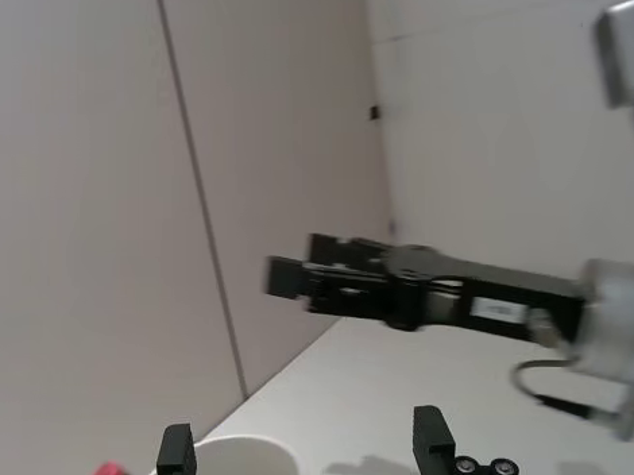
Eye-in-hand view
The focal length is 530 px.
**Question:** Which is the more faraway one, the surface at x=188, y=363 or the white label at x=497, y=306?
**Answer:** surface at x=188, y=363

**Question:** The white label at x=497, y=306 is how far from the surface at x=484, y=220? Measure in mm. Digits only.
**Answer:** 544

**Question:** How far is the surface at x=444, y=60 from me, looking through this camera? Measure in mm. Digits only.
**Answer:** 738

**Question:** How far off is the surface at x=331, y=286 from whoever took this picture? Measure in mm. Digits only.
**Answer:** 262

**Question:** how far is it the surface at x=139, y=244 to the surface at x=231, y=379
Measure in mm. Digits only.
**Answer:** 185

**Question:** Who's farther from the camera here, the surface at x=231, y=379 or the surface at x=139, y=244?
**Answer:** surface at x=231, y=379

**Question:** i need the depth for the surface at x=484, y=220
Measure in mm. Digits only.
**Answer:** 779

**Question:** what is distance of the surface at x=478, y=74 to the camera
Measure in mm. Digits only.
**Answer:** 723

